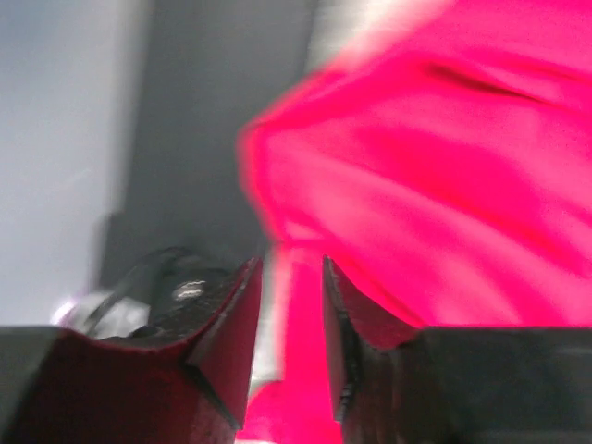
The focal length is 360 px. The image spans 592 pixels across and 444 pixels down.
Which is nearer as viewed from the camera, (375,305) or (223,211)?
(375,305)

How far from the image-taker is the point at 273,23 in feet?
0.707

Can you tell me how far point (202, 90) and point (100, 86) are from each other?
7.4 centimetres

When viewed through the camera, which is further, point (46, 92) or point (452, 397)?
point (46, 92)

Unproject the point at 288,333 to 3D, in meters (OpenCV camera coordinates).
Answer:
(-0.011, 0.086, 0.276)

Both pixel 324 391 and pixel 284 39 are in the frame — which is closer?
pixel 284 39

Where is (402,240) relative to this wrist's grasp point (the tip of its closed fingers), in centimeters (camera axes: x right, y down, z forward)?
(7.0, -0.6, 8.7)

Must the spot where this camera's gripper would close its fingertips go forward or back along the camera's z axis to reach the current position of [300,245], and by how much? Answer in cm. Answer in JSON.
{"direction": "forward", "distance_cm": 10.1}

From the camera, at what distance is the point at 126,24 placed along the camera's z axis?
229 millimetres

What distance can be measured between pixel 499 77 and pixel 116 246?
279 millimetres

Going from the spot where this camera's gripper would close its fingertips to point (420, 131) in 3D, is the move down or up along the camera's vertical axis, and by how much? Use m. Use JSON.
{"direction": "up", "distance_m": 0.071}

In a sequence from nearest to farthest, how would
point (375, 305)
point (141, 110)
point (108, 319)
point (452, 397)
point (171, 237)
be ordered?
point (452, 397) < point (375, 305) < point (141, 110) < point (171, 237) < point (108, 319)

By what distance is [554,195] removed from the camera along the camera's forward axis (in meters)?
0.203

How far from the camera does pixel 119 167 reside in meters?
0.254

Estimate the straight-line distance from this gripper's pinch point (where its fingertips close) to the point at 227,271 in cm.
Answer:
12.3

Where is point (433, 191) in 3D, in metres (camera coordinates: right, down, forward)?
(0.081, -0.018, 0.226)

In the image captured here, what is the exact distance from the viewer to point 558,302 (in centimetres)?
21.2

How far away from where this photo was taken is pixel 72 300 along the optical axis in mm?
291

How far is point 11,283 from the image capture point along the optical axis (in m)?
0.297

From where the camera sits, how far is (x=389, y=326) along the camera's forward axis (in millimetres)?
79

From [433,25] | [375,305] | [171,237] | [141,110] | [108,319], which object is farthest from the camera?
[108,319]

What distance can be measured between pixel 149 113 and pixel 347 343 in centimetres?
22.3

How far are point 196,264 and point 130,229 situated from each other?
0.056 meters

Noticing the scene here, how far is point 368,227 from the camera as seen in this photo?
0.785 ft

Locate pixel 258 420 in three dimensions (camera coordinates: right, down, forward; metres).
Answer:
(-0.037, 0.167, 0.301)

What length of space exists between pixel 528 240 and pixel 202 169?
0.691 feet

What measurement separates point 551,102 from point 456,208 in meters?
0.077
